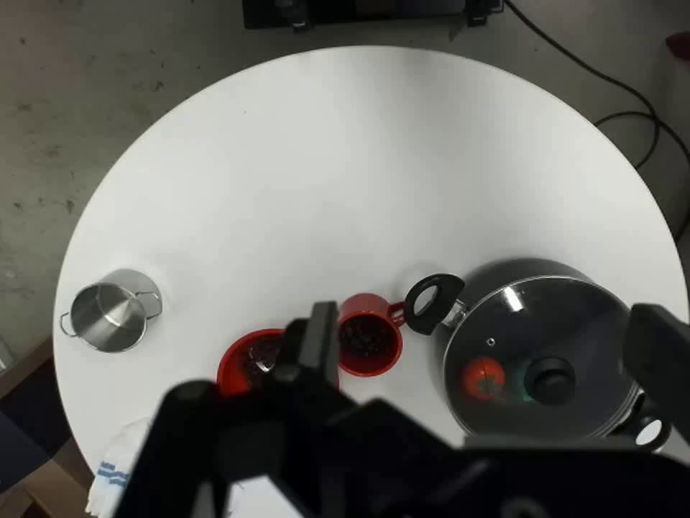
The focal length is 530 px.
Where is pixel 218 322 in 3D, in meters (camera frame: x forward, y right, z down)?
(0.749, -0.175, 0.089)

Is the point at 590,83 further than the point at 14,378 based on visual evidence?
Yes

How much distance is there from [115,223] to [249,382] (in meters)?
0.279

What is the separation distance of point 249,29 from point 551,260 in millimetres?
994

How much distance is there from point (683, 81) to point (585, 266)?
1118 mm

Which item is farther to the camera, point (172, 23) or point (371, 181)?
point (172, 23)

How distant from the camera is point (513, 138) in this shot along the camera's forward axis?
656 millimetres

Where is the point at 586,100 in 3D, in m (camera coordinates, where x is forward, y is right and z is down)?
(1.465, 0.688, -0.453)

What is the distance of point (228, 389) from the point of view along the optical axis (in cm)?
72.7

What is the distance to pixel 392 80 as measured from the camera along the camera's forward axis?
0.643 m

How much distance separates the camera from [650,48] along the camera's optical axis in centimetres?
143.2

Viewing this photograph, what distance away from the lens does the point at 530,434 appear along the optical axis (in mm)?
687

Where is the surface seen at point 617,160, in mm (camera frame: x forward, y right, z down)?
(656, 351, -127)

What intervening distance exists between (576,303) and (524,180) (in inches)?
6.68

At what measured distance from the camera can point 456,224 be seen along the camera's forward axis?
2.267 ft

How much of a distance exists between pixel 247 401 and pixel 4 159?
1726mm

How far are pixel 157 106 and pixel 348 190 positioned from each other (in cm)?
99.7

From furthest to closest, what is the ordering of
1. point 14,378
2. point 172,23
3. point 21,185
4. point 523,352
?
point 21,185 > point 172,23 > point 14,378 > point 523,352

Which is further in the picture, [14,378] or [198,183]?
[14,378]

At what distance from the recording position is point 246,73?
64.8 cm

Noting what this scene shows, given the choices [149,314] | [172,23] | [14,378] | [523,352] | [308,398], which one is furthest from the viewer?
[172,23]

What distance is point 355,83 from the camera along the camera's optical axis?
0.645 meters

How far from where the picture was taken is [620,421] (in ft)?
2.262
